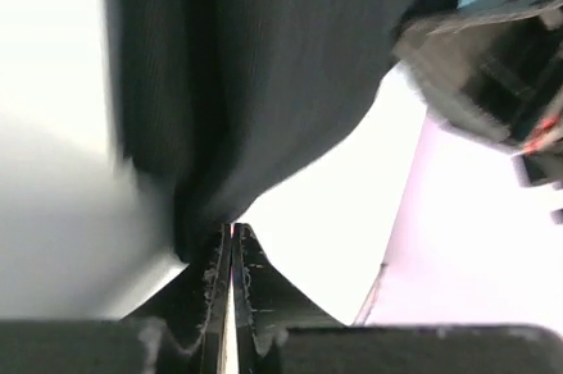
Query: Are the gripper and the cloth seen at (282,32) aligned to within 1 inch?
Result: no
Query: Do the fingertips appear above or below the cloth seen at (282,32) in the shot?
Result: below
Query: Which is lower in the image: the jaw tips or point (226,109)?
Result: the jaw tips
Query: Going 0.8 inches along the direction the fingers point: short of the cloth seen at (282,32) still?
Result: yes
